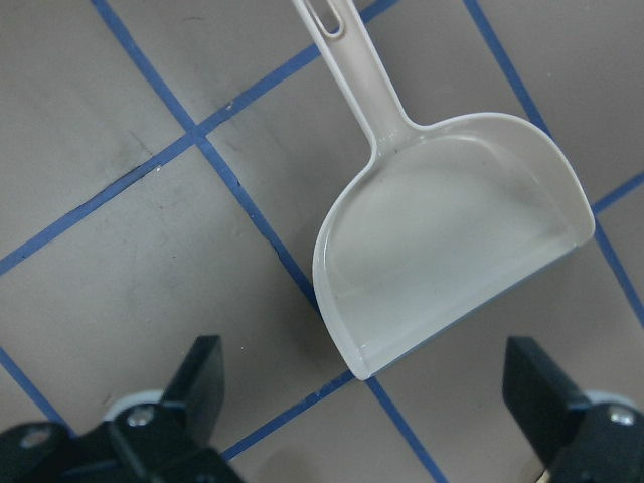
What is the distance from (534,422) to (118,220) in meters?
0.337

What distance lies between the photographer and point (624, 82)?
39.8 centimetres

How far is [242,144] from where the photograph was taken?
1.227 ft

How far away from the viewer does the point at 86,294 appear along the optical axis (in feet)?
1.225

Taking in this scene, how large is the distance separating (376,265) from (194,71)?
213 mm

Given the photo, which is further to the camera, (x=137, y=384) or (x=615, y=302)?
(x=615, y=302)

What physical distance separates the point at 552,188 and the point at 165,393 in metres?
0.377

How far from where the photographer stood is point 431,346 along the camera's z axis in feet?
1.324

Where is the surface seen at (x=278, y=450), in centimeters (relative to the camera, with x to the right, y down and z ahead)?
(-4.1, 18.0, 39.9)

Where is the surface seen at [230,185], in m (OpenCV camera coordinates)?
(-0.077, -0.044, 0.377)

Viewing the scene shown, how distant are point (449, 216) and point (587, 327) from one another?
0.534 feet

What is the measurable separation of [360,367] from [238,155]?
0.206 metres

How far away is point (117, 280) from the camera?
37.4 centimetres

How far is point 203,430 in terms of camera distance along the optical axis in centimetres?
12.1

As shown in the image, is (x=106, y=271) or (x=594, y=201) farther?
(x=594, y=201)

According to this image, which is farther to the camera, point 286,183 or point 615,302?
point 615,302

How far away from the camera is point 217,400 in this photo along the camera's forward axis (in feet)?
0.449

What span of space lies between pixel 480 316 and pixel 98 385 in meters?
0.327

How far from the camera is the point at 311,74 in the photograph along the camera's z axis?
374mm

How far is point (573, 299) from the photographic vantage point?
0.412 metres

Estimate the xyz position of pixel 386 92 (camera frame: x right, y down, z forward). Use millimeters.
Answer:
(49, -121, 380)
